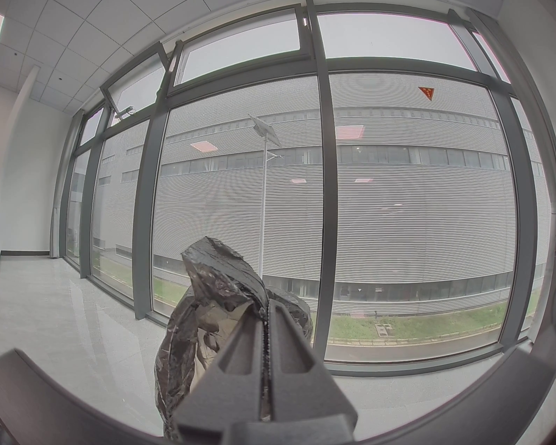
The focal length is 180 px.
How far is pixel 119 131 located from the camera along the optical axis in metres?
1.525

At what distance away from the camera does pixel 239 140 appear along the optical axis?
116.7cm

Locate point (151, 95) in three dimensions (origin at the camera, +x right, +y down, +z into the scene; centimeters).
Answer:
(-136.1, -136.2, 139.7)

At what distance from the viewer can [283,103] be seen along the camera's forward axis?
3.579 ft

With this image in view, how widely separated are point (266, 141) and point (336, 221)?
678mm

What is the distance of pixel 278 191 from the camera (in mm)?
1094

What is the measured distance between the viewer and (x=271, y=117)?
111.0 cm

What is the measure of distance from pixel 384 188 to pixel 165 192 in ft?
5.253

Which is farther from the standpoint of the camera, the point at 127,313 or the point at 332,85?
the point at 127,313

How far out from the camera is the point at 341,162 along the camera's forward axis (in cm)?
98.6

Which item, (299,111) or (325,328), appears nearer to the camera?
(325,328)

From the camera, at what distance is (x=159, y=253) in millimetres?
1338

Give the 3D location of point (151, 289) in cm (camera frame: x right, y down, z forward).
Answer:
(-112.4, 62.9, 136.0)

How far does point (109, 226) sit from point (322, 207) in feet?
7.159

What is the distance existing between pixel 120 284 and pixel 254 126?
6.713ft

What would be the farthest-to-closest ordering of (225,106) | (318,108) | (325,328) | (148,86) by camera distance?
(148,86), (225,106), (318,108), (325,328)

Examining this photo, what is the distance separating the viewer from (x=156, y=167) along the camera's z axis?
1349 mm

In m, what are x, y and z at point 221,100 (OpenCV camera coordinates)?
(-0.438, -0.975, 1.217)

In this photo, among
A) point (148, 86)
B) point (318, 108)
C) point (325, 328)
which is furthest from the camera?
point (148, 86)

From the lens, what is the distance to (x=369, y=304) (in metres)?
0.940

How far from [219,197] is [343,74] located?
1220 millimetres

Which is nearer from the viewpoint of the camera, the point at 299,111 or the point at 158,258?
the point at 299,111

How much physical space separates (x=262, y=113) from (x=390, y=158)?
88.1cm
